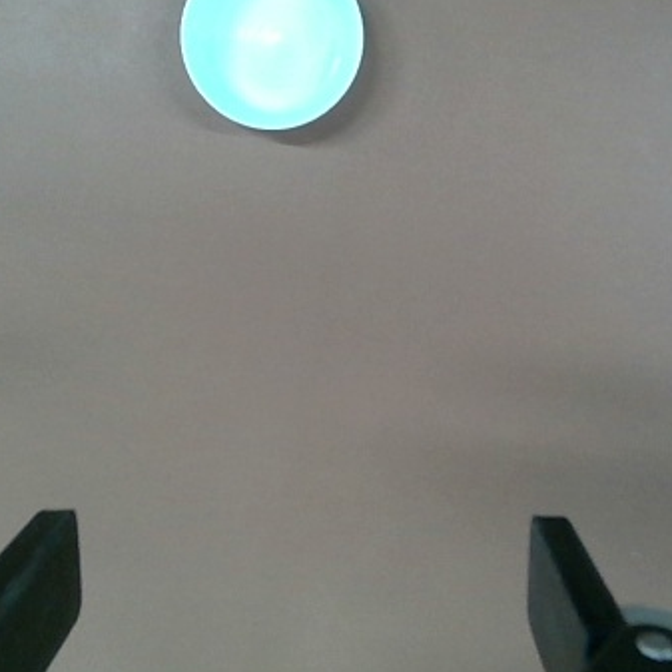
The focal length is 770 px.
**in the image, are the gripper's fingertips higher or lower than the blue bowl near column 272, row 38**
Lower.

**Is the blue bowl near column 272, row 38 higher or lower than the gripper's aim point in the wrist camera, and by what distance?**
Up by 16.3 cm.

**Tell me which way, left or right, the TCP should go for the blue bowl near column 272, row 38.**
Left.

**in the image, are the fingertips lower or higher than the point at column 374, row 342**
Lower.

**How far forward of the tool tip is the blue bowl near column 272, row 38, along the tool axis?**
38.9 cm.

